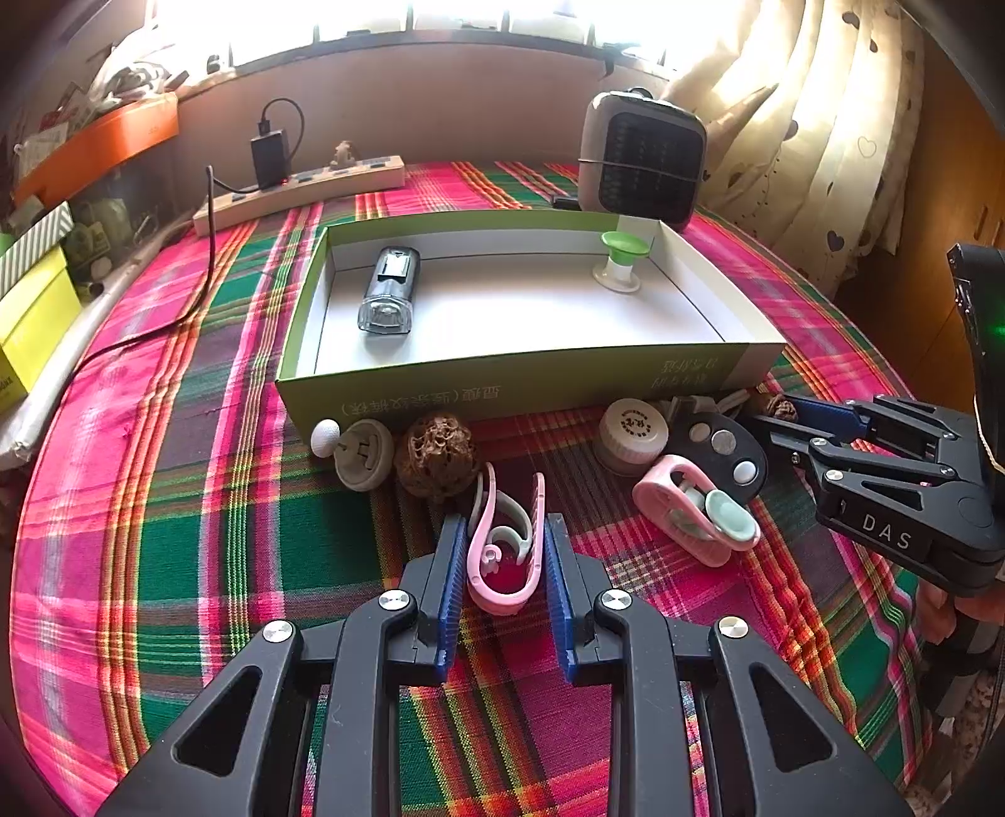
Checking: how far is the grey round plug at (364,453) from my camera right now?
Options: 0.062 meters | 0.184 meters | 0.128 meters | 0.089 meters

0.128 meters

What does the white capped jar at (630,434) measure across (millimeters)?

26 millimeters

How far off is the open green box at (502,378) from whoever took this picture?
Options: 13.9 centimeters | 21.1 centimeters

13.9 centimeters

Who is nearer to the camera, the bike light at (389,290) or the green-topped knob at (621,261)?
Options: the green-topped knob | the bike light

the bike light

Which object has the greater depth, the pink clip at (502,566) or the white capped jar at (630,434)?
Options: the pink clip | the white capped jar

the white capped jar

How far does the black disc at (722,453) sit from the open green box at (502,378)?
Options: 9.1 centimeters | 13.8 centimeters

9.1 centimeters

